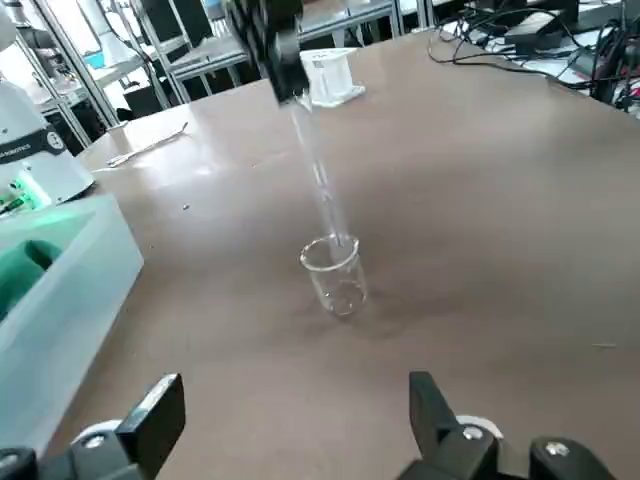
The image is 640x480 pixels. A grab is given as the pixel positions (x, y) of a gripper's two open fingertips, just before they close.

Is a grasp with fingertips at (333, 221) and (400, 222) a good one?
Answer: No

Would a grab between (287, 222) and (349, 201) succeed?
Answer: No

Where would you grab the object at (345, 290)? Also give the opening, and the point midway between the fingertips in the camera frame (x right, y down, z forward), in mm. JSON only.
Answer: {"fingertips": [[295, 280], [374, 255]], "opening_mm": 83, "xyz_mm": [14, 27, 386]}

